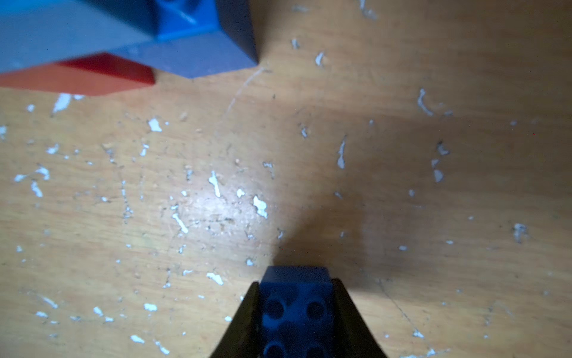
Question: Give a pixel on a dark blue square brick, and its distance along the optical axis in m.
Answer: (297, 305), 0.080 meters

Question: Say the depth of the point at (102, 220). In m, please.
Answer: Around 0.109 meters.

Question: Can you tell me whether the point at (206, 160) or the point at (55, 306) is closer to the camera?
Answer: The point at (206, 160) is closest.

